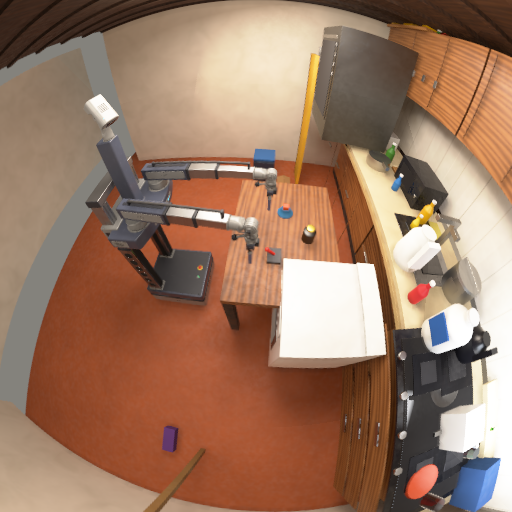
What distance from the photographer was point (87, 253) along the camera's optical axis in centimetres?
236.3

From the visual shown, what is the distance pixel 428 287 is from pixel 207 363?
5.924 feet

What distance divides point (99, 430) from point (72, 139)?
457.2 cm

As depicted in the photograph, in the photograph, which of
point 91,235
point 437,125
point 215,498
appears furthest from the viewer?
point 91,235

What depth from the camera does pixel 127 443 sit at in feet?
4.111

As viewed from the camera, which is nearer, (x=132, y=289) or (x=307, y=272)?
(x=307, y=272)

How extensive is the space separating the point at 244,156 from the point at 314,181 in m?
1.239

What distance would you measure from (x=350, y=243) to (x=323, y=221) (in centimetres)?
108.0

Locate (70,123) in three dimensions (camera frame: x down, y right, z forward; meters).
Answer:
(-2.453, -3.434, 2.467)

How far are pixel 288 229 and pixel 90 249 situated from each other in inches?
103.97

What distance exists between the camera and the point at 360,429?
103.3 cm

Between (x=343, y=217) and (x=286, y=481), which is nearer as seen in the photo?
(x=286, y=481)

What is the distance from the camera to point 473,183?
42.84 inches

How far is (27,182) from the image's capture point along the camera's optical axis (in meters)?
1.917

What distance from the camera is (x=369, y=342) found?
1049mm

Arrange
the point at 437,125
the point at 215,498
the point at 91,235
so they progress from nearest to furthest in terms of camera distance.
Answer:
the point at 215,498
the point at 437,125
the point at 91,235

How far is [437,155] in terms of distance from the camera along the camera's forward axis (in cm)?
150.9

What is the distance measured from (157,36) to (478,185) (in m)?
3.920

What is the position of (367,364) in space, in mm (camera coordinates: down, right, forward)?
(730, 751, 1216)

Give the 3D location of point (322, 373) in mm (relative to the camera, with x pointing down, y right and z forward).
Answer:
(1064, 602, 1724)

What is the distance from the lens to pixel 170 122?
2.857m

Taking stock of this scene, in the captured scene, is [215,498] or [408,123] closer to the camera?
[215,498]

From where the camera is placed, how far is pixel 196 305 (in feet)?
6.776
